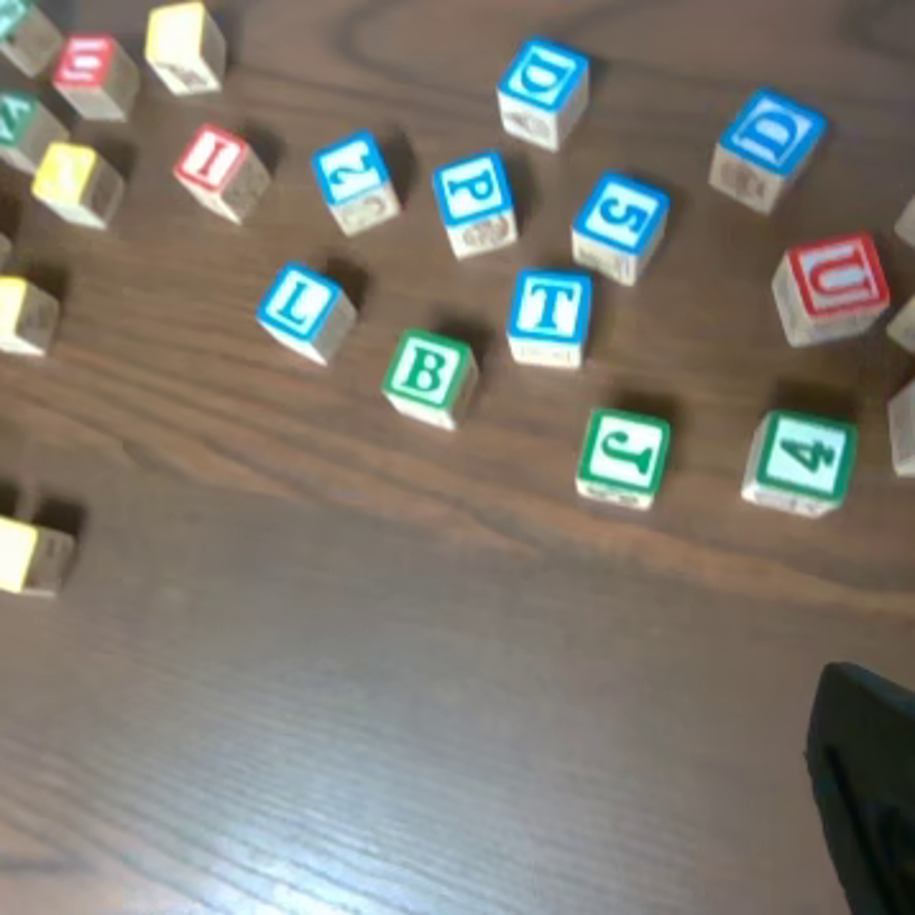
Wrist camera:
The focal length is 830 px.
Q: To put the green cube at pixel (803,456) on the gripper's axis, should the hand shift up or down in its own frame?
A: Down
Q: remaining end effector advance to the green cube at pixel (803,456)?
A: 203 millimetres
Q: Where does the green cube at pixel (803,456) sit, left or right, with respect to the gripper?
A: Right
